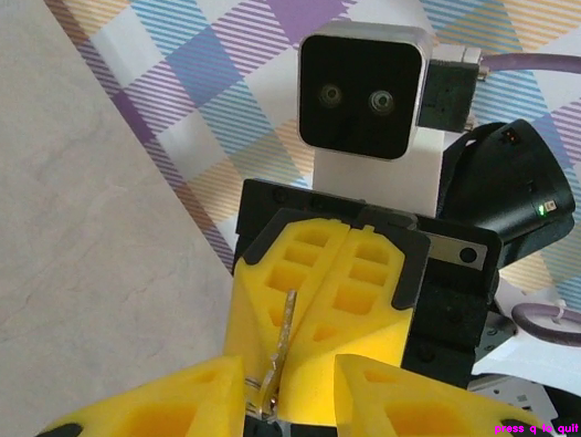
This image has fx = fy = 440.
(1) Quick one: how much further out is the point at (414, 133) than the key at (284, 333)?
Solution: 0.053 meters
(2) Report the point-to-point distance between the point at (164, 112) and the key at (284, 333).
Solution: 0.643 meters
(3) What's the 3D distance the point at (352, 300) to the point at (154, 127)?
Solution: 0.645 meters
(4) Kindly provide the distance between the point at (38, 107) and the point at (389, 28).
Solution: 0.463 meters
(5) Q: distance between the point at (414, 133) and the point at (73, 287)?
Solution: 0.375 meters
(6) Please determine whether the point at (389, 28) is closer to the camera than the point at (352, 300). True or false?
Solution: false
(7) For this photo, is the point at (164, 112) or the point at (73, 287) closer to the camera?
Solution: the point at (73, 287)
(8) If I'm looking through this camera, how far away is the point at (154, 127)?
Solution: 0.694 meters
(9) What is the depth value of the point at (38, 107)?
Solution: 0.477 meters
